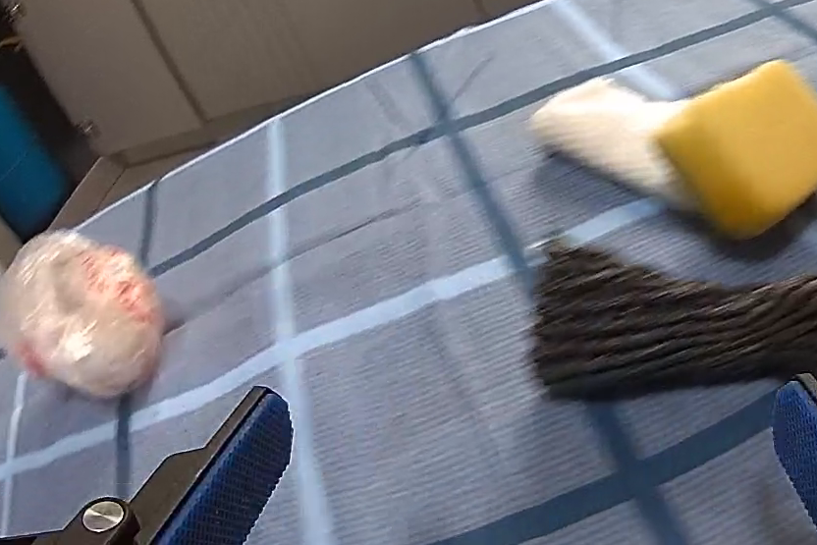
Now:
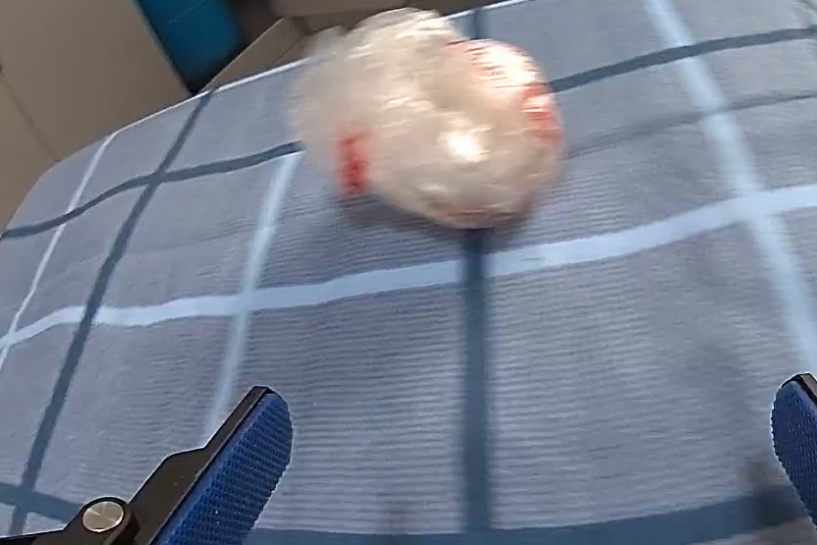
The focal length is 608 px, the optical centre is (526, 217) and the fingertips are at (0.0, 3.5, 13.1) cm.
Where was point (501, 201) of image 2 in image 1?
[122, 376]
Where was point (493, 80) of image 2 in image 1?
[96, 284]
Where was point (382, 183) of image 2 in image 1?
[52, 374]
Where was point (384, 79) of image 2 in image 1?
[32, 296]
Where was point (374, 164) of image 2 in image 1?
[42, 362]
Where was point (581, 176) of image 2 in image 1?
[190, 338]
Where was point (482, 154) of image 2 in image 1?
[88, 348]
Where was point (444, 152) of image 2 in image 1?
[64, 353]
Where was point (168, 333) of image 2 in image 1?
out of view
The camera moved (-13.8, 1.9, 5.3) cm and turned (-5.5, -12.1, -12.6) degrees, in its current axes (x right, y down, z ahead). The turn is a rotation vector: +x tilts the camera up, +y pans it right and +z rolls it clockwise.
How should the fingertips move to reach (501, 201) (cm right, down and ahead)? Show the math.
In image 1: (122, 376)
Lens distortion: too large to triangulate
Depth by eye ~ 22.0 cm
Right of the camera = (x - centre x) * depth / focal length = (501 - 526) * 22.0 / 608 = -0.9 cm
Down from the camera = (y - centre y) * depth / focal length = (201 - 217) * 22.0 / 608 = -0.6 cm
Offset = (right, down, depth) - fingertips = (-0.9, -0.6, 22.0) - (0.0, 3.5, 13.1) = (-0.9, -4.1, 8.9) cm
Between the fingers? no
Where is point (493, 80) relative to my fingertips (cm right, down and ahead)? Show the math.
In image 1: (96, 284)
Lens distortion: too large to triangulate
Depth by eye ~ 22.0 cm
Right of the camera = (x - centre x) * depth / focal length = (493 - 526) * 22.0 / 608 = -1.2 cm
Down from the camera = (y - centre y) * depth / focal length = (80 - 217) * 22.0 / 608 = -5.0 cm
Offset = (right, down, depth) - fingertips = (-1.2, -5.0, 22.0) - (0.0, 3.5, 13.1) = (-1.2, -8.5, 8.9) cm
Between the fingers? no
